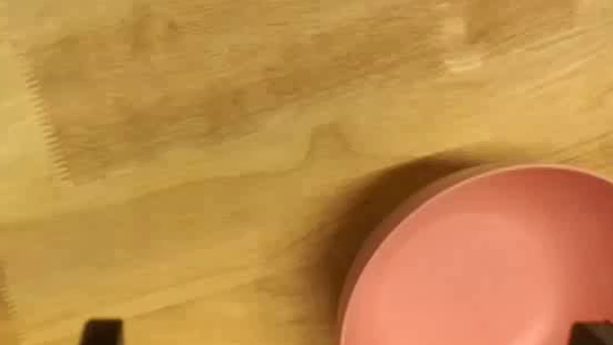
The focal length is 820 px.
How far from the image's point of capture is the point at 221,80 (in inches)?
16.29

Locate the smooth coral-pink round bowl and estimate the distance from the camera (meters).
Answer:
(486, 303), 0.467 meters

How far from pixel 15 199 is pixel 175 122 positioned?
0.09 m

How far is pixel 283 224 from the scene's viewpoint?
1.432 feet

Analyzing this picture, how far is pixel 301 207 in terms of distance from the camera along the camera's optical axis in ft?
1.43

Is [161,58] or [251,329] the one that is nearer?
[161,58]

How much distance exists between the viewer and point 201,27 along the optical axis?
406mm

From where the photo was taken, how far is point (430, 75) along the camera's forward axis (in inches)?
17.15

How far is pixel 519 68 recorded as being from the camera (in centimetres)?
44.5

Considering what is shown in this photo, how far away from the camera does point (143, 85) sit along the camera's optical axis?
40.6 centimetres

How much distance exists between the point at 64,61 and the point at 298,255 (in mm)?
158

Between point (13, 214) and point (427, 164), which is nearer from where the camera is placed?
point (13, 214)

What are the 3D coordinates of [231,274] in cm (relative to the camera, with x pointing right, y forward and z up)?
(-4.1, 43.6, -5.4)

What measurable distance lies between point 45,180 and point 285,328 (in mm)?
154

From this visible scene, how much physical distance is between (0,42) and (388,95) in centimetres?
19.5

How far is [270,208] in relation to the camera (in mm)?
433

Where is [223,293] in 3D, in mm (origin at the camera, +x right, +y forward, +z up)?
(-45, 438, -65)
